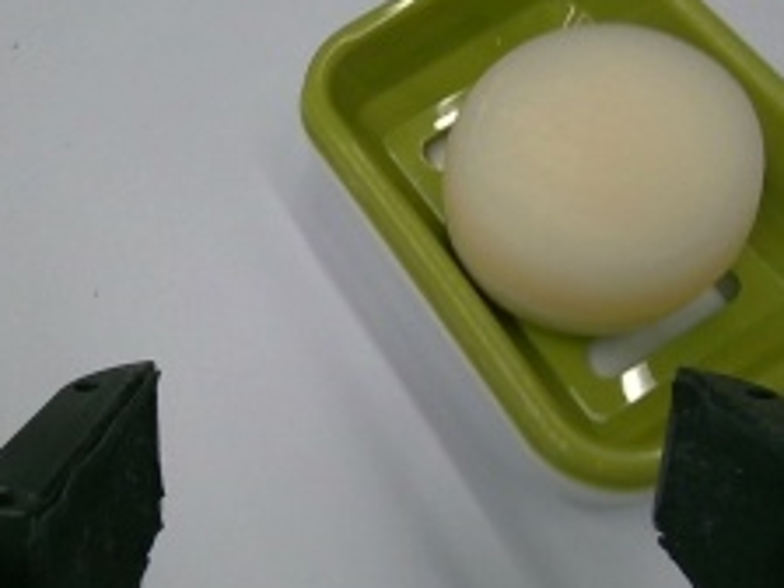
How far away does the round cream-white soap bar sit from the point where this was shot?
Answer: From the lens, the round cream-white soap bar is about 14.9cm away.
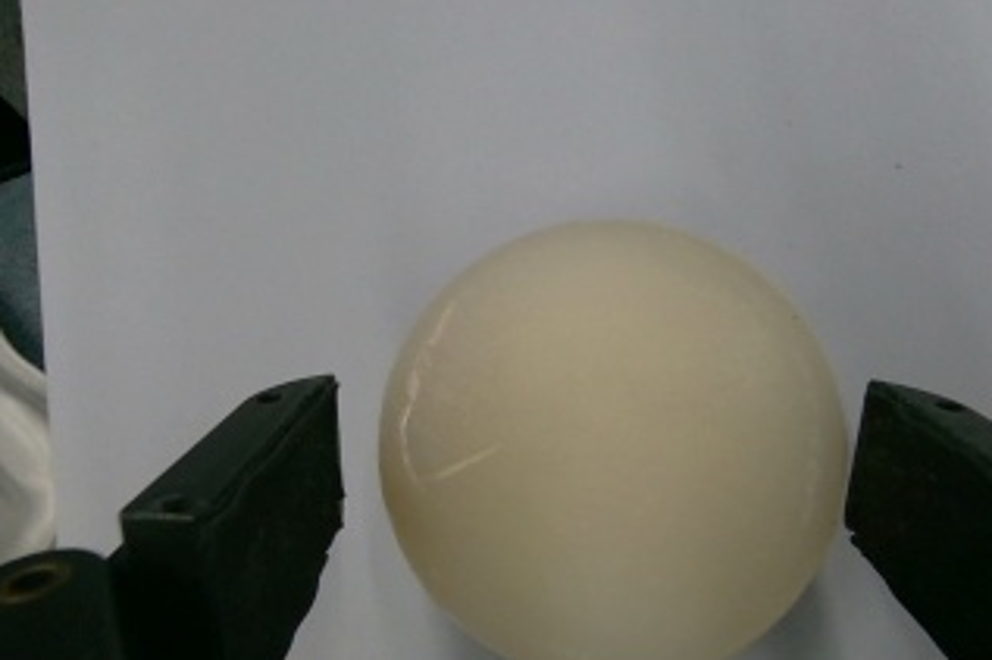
How far away does the round cream-white soap bar sit from the point where this was shot?
Answer: From the lens, the round cream-white soap bar is about 8.6cm away.
